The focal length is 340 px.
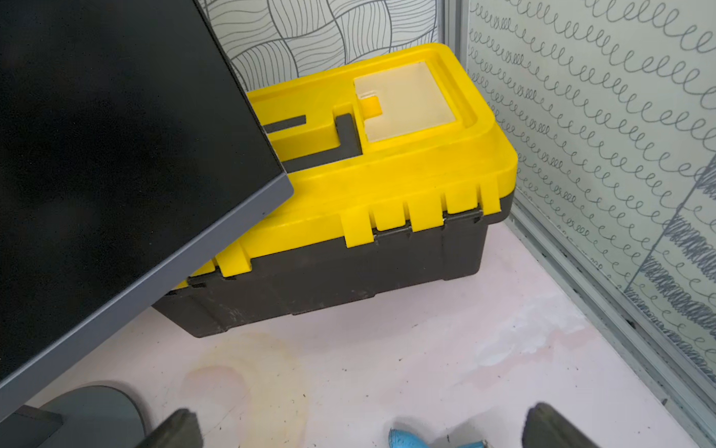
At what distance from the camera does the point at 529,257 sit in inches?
15.27

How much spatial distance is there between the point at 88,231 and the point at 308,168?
0.155 metres

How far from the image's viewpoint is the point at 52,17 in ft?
0.471

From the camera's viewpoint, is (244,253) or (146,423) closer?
(244,253)

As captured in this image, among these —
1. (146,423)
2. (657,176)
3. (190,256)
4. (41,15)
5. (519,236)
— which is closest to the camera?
(41,15)

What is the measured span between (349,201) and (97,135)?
0.151 metres

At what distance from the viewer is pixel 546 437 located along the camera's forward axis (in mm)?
84

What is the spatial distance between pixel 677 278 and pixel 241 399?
0.427 m

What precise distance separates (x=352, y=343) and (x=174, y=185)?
9.29 inches

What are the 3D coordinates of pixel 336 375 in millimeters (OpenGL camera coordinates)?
(-22, -142, -340)

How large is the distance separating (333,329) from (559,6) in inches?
14.57

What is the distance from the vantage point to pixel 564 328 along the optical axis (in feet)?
1.092

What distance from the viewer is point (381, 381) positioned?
33.0 cm

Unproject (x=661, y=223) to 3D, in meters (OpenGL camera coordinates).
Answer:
(0.274, 0.000, -0.310)

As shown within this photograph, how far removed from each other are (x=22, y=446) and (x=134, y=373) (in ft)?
0.341

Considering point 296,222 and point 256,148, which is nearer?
point 256,148

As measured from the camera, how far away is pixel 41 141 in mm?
153

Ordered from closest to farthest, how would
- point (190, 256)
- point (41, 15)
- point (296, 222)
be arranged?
point (41, 15)
point (190, 256)
point (296, 222)

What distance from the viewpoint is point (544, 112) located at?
389 millimetres

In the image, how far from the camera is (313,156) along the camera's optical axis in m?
0.298

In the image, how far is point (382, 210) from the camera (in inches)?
10.26

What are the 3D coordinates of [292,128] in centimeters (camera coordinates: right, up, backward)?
(-5.7, 7.7, -30.2)

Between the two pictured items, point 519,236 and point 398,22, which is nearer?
point 519,236
